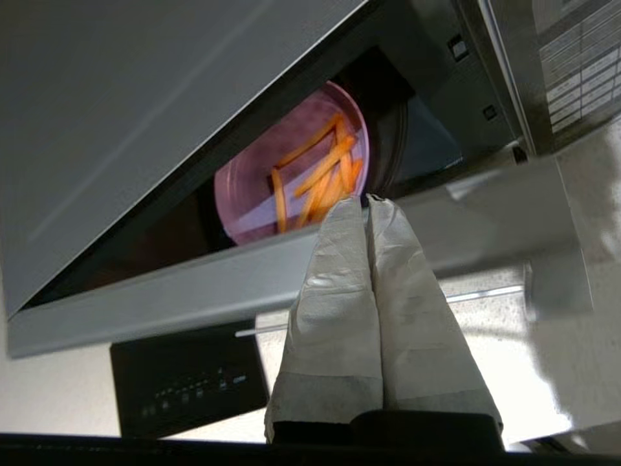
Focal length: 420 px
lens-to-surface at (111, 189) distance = 10 in
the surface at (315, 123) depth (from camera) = 17 in
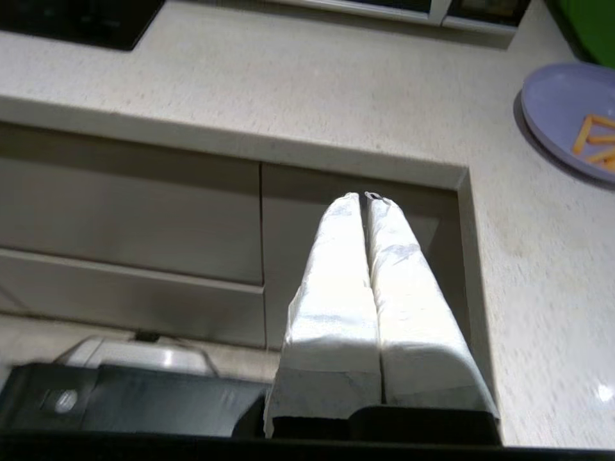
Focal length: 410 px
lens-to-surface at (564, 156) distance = 16 in
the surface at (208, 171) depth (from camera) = 19 in
